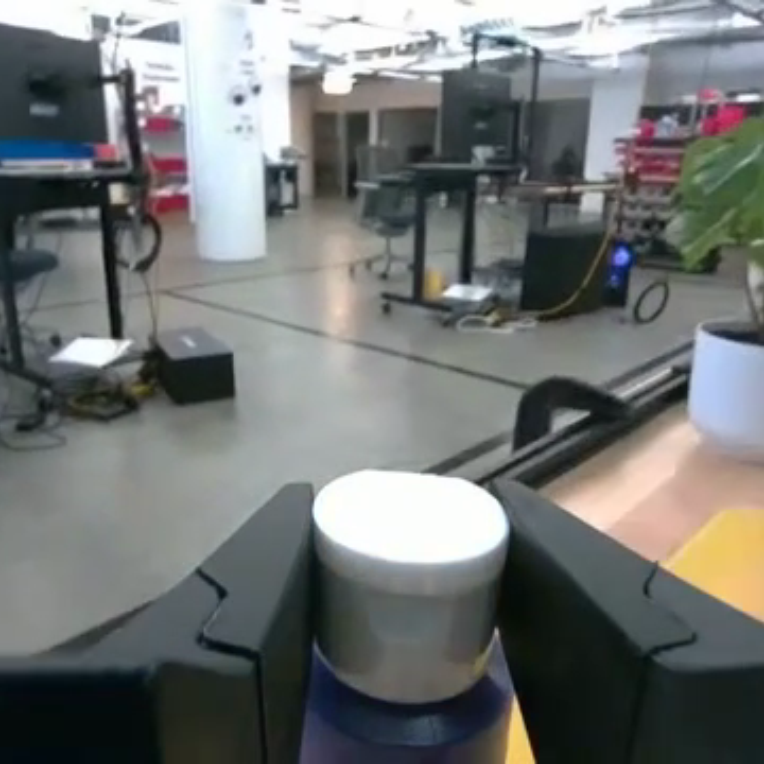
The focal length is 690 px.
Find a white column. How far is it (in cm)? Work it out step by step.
Pixel: (223, 83)
Opposite edges: (188, 131), (258, 128)
Size in pixels = √((258 - 188)² + (131 - 128)²) = 70 px
True size ≈ 51.1 cm
Depth = focal length × true size / size in pixels = 690 × 51.1 / 70 = 503.7 cm
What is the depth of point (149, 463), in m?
2.379
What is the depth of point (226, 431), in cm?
264.1
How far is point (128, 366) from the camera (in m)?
2.952
